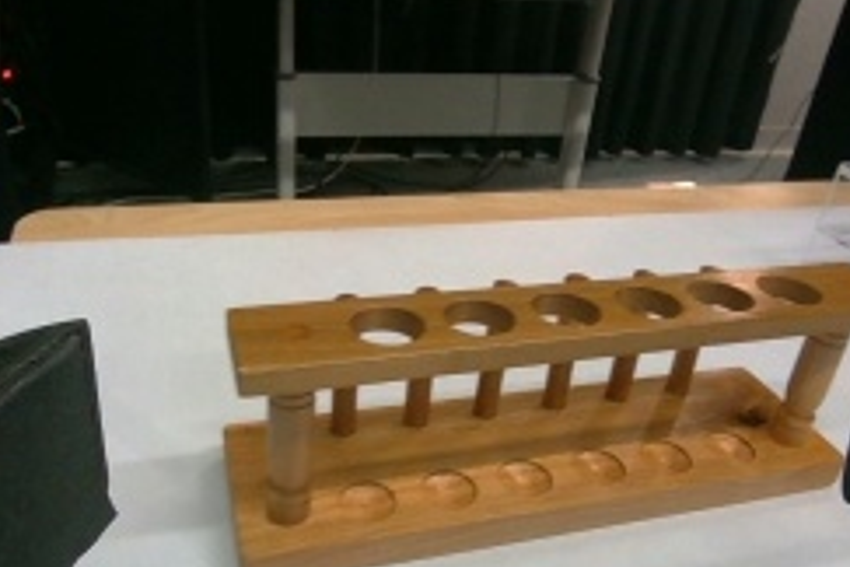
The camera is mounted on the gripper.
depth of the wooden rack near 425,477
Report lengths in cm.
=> 27.5 centimetres
